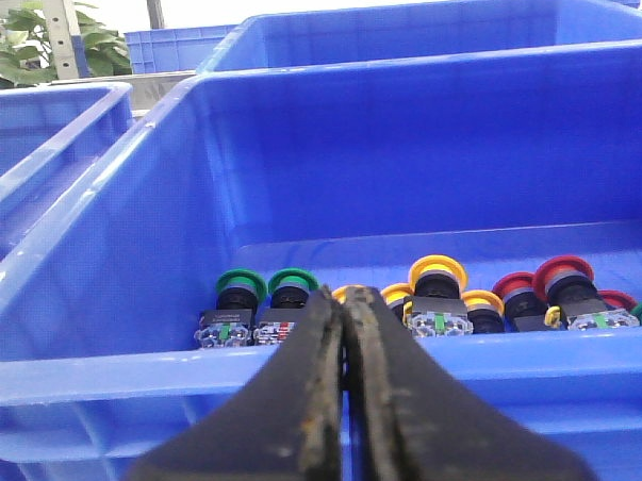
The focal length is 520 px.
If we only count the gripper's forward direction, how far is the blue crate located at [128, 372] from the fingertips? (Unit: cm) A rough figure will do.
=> 2 centimetres
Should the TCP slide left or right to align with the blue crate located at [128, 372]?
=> left
